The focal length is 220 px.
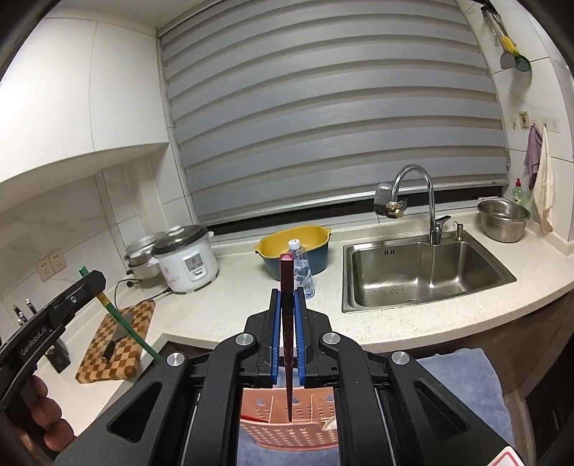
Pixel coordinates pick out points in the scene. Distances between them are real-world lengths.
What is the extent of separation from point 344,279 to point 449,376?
450 mm

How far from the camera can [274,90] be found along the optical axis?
809mm

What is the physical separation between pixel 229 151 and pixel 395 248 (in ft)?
2.820

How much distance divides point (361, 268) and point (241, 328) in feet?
1.805

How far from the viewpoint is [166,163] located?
101.4 centimetres

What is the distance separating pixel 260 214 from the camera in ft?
3.472

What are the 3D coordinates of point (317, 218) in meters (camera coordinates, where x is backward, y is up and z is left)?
(-1.047, 0.108, -0.138)

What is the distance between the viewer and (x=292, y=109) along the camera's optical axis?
0.833 metres

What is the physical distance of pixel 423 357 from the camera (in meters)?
0.402

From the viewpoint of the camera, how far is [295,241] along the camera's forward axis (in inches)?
23.99

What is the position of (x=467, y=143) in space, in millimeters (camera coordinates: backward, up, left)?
(-693, 445, -818)

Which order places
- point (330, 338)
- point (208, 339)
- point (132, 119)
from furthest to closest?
1. point (132, 119)
2. point (208, 339)
3. point (330, 338)

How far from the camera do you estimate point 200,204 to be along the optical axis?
3.630 feet

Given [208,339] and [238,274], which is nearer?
[208,339]

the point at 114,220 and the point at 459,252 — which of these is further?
the point at 114,220

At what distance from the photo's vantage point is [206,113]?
0.908m

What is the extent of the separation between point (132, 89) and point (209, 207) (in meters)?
0.765
